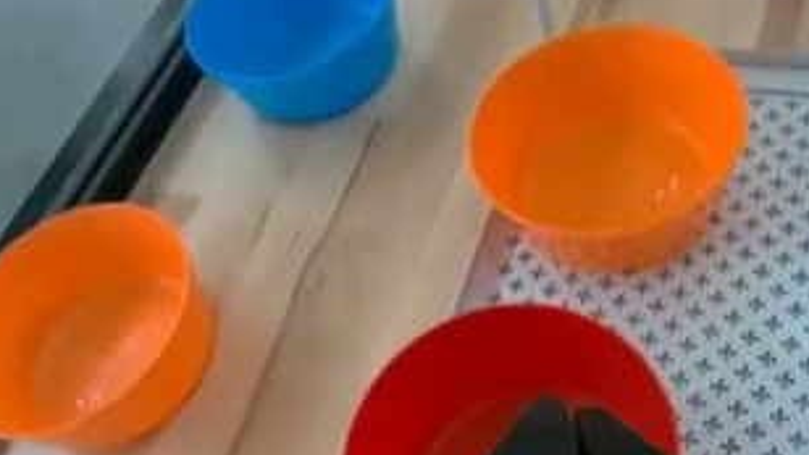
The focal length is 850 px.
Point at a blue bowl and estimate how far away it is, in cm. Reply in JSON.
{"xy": [290, 32], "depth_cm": 50.4}
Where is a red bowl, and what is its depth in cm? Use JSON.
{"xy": [500, 359], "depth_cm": 33.8}
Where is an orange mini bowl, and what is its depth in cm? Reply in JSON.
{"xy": [610, 117], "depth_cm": 41.3}
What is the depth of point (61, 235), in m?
0.407
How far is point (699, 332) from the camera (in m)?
0.353
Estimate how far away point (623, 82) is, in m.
0.407
